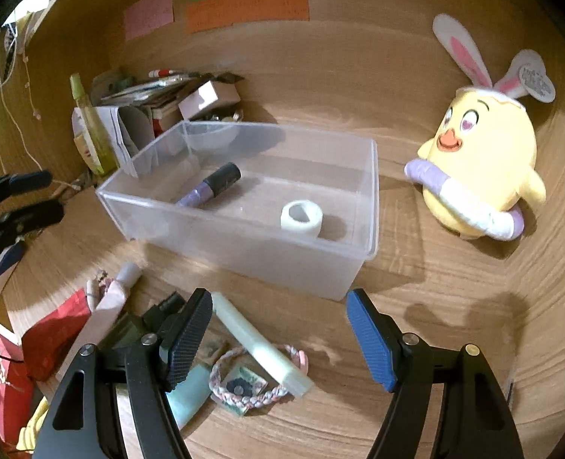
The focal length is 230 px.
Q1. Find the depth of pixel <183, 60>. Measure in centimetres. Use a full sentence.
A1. The depth of pixel <183, 60> is 30.8 centimetres.

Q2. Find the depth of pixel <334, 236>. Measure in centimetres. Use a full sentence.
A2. The depth of pixel <334, 236> is 23.3 centimetres.

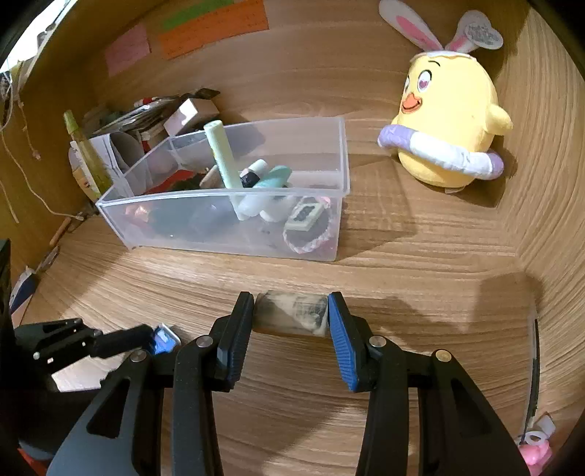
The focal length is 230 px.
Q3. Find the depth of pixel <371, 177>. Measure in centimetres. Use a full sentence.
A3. The depth of pixel <371, 177> is 26.8 centimetres.

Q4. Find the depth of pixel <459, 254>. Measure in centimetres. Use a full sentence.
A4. The depth of pixel <459, 254> is 17.0 centimetres.

